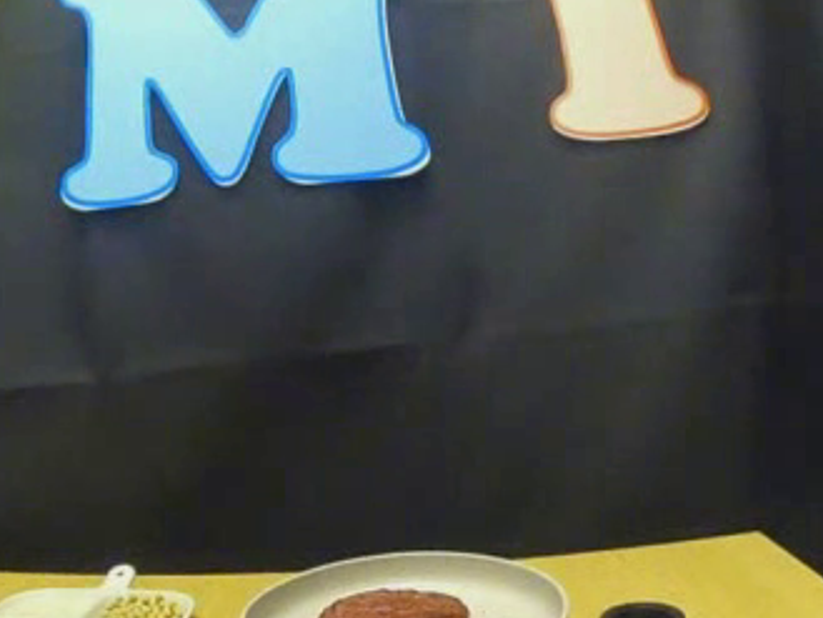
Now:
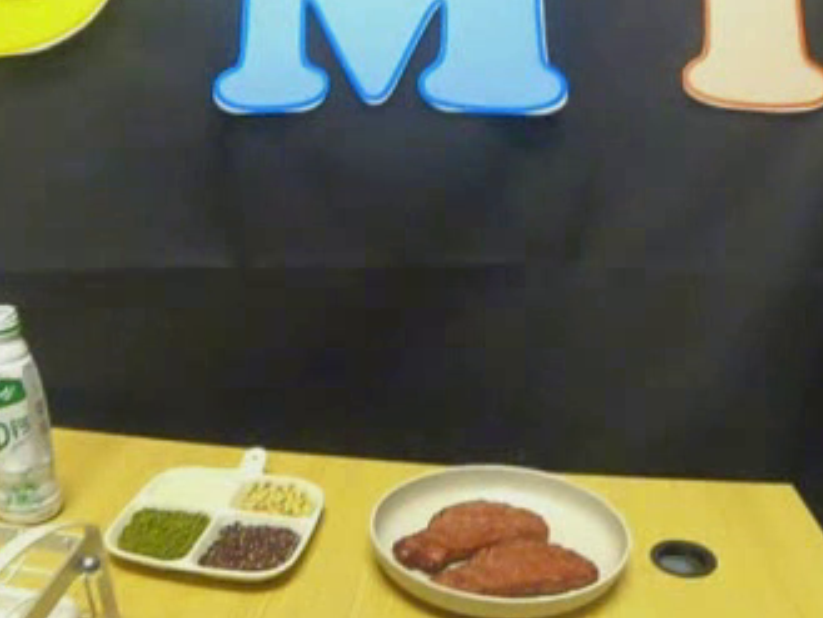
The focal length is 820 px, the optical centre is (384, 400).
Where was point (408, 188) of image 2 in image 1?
[274, 273]
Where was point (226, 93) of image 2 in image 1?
[74, 191]
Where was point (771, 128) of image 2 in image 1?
[652, 156]
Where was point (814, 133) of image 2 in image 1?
[698, 154]
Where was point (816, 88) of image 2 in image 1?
[691, 105]
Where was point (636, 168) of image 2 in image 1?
[515, 222]
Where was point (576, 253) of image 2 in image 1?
[464, 319]
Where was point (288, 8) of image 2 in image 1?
[132, 96]
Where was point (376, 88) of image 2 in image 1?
[228, 169]
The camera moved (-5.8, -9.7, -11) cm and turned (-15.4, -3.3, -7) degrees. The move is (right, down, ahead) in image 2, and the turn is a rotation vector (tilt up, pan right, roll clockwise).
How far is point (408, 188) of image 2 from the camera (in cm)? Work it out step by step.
In image 1: (274, 273)
Lens distortion: too large to triangulate
Depth by eye ≈ 78.8 cm
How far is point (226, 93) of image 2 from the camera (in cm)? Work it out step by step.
In image 1: (74, 191)
Lens distortion: too large to triangulate
Depth by eye ≈ 75.4 cm
